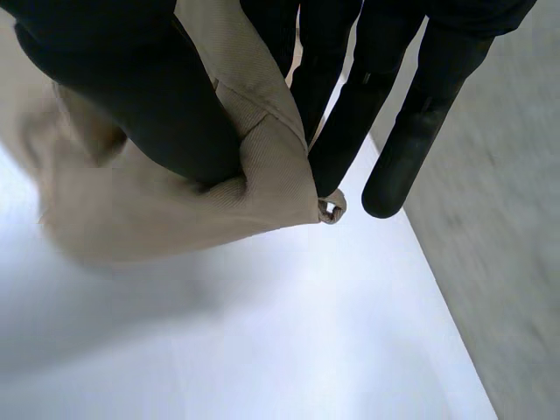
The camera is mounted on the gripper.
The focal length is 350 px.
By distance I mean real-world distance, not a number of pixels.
1. If I drew a straight line from the spot at pixel (413, 292) to the spot at pixel (210, 260), how long would it be?
Looks like 37.4 cm.
2. Tell me which of the spot at pixel (210, 260) and the spot at pixel (109, 357) sits nearer to the lens.
Closer: the spot at pixel (109, 357)
3. is the spot at pixel (445, 127) closer than 100 cm to the camera
Return a boolean.
true
4. Of the spot at pixel (43, 221) and the spot at pixel (413, 292), which one is farther from the camera?
The spot at pixel (413, 292) is farther.
